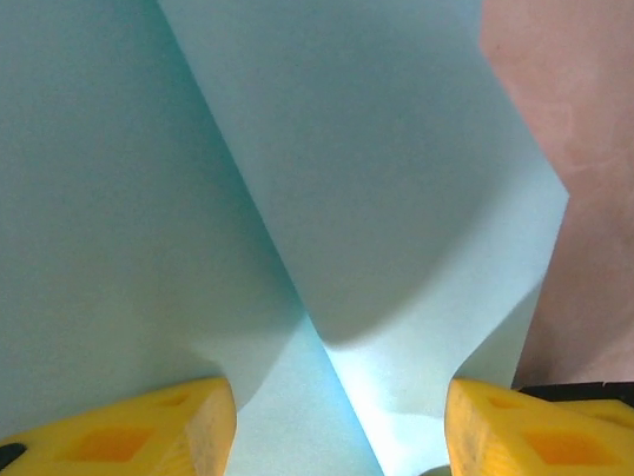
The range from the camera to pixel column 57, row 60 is 6.4 centimetres.
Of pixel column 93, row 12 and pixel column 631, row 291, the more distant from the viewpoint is pixel column 631, row 291.
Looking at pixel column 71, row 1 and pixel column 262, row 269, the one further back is pixel column 262, row 269.
